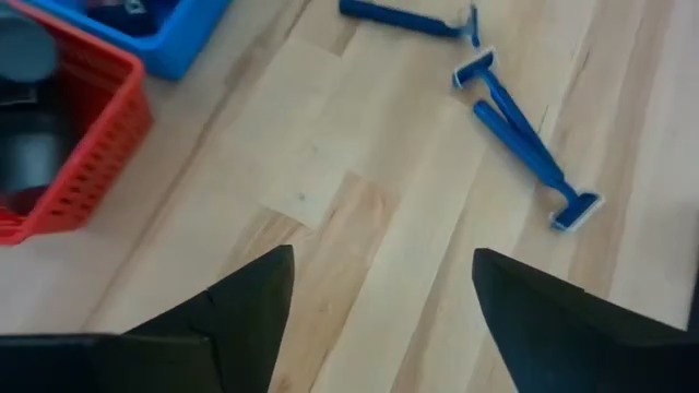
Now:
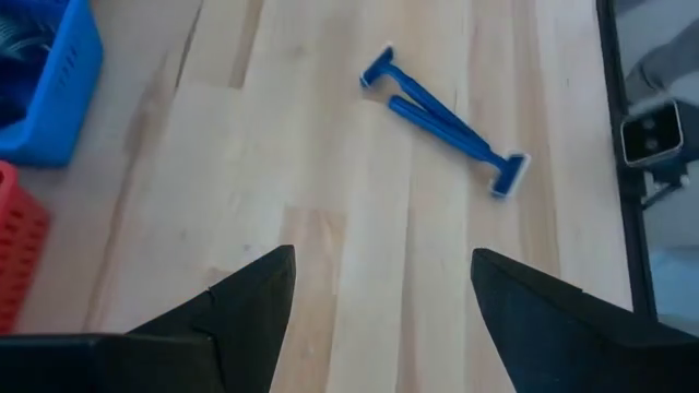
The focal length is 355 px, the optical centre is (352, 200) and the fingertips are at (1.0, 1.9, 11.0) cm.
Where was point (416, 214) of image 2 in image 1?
[468, 216]
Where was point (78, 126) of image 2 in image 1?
[197, 50]
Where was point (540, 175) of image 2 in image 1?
[610, 224]
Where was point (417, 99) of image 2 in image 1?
[502, 108]
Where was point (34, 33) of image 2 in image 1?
out of view
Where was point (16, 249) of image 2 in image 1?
[116, 143]
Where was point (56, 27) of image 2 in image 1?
out of view
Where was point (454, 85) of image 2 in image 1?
[546, 107]
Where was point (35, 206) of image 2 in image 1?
[145, 107]
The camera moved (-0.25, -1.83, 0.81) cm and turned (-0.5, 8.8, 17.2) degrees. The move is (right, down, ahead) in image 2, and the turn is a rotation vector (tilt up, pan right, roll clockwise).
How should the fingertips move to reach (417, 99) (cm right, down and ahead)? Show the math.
Same point in image 1: (502, 108)
Lens distortion: small
With the camera's turn undone = (502, 108) rotated by (0.5, -8.8, -17.2) degrees = (410, 78)
Disparity in y = 78 - 99 = -21 px
Pixels from centre = 78 - 200 = -122 px
Depth = (focal length * move down - pixels from centre * move ahead) / disparity = (355 * (-1.83) - (-122) * 0.81) / (-21) = (-649.65 - (-98.82)) / (-21) = -550.83 / (-21) = 26.2 cm
Right of the camera = (x - centre x) * depth / focal length = (417 - 352) * 26.2 / 355 = 4.8 cm
Down from the camera = (y - centre y) * depth / focal length = (99 - 200) * 26.2 / 355 = -7.5 cm
From the fingertips = (right, down, depth) - fingertips = (4.8, -7.5, 26.2) - (1.0, 1.9, 11.0) = (3.8, -9.4, 15.2) cm
If I closed now, would that point be between the fingertips? no
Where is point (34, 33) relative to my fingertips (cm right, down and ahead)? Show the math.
Same point in image 1: out of view, so can't triangulate
Depth by eye ≈ 21.2 cm
Right of the camera ≈ -19.2 cm
Down from the camera ≈ -10.1 cm
From the fingertips = (right, down, depth) - fingertips = (-19.2, -10.1, 21.2) - (1.0, 1.9, 11.0) = (-20.2, -12.0, 10.2) cm
If I closed now, would that point be between the fingertips? no
